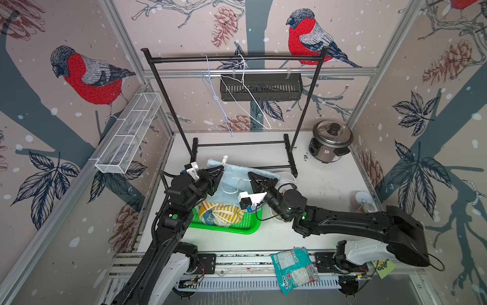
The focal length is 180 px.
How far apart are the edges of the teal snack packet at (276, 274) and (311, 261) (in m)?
0.148
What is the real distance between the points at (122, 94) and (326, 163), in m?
1.098
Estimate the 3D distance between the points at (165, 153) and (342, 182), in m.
1.070
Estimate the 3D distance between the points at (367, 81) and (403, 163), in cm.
47.0
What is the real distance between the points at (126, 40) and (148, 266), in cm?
89.8
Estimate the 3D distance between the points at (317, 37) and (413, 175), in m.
0.721
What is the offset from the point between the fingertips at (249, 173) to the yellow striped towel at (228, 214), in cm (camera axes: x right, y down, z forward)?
-9.5, 20.2, 13.4
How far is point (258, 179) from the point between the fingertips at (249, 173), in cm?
3.8
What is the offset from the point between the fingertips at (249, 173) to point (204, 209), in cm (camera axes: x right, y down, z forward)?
-19.9, 17.7, 12.7
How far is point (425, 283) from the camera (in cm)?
71.6
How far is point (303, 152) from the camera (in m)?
1.121
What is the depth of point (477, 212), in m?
0.536
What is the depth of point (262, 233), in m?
0.838
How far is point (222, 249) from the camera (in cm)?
79.7
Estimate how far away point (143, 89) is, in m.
0.950
